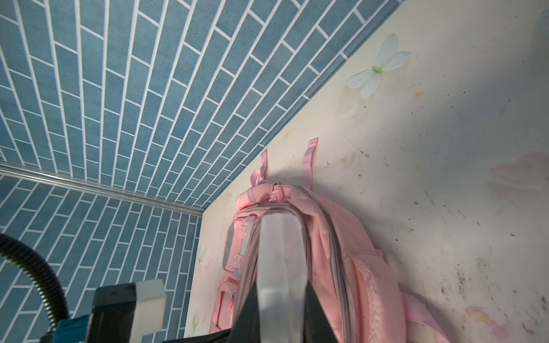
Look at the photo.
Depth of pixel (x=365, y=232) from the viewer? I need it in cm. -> 26.3cm
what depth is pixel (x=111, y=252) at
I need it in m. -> 0.742m
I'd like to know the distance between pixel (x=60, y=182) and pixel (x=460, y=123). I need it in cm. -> 115.6cm
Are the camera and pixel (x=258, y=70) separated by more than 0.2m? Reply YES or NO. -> YES
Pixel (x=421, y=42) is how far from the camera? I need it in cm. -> 29.8cm
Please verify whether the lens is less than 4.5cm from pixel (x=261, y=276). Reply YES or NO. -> NO
